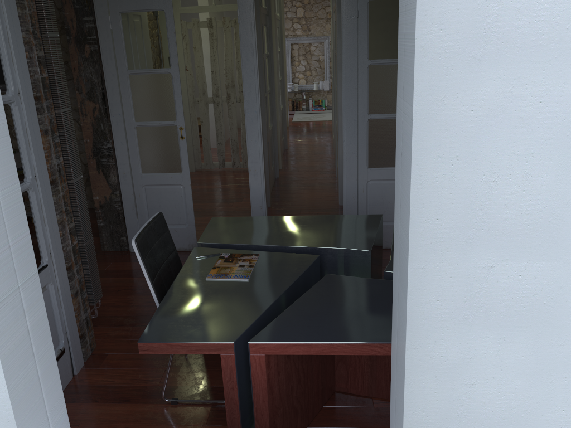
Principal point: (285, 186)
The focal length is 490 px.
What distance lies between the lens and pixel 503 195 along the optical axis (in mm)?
1184

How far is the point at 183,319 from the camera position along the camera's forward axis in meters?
2.15

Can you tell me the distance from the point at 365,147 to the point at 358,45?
82cm

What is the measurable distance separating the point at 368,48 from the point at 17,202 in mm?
3144

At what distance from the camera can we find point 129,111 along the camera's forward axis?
4133 millimetres

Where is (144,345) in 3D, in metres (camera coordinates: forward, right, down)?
(2.00, -0.57, 0.65)

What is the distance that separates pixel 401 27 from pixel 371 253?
186cm

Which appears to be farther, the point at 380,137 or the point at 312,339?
the point at 380,137

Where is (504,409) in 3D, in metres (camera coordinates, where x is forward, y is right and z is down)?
(1.36, 0.60, 0.62)

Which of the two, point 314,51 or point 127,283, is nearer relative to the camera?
point 127,283

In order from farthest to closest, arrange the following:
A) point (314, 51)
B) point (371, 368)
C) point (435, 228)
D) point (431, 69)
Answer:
point (314, 51) → point (371, 368) → point (435, 228) → point (431, 69)

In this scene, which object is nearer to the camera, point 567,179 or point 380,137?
point 567,179

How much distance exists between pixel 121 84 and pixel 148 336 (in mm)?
2627

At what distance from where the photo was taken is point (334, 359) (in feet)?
8.41

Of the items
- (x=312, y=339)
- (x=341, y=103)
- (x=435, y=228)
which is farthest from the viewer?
(x=341, y=103)

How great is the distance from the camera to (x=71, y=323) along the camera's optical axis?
2.80 m

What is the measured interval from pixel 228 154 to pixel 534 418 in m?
7.14

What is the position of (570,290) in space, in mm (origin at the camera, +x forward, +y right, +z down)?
(1244, 717, 261)

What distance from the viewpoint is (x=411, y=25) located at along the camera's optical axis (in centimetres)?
94

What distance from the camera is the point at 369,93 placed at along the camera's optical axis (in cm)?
397

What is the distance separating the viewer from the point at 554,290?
125cm

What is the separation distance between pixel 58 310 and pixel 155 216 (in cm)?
74

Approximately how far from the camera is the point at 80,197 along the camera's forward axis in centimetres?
288
